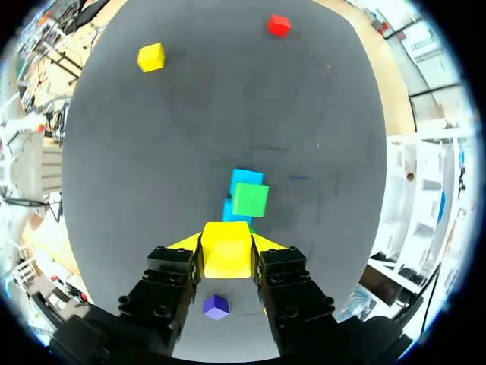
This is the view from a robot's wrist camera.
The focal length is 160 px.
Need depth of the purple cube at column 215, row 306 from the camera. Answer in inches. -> 7.2
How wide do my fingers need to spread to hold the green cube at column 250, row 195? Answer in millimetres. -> 32
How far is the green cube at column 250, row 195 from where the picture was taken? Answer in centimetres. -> 14.7
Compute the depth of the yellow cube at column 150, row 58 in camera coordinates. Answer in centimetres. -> 15.5
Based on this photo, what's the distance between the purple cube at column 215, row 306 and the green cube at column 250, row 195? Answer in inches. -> 7.3
